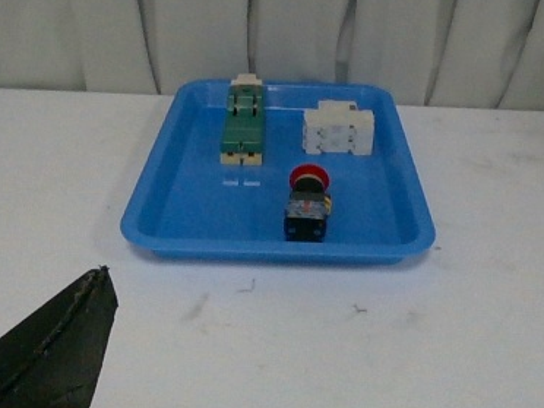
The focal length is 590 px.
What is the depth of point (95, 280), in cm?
9.2
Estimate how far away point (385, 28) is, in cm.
68.0
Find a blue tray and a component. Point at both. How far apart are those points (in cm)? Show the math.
Blue tray: pixel (196, 208), depth ≈ 55.1 cm
Component: pixel (337, 127), depth ≈ 62.6 cm
Offset across the image ≈ 15.9 cm
Depth offset = 62.6 − 55.1 = 7.5 cm
Total distance = √(offset across the image² + depth offset²) = √(15.9² + 7.5²) = 17.6 cm
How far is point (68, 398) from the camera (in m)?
0.084
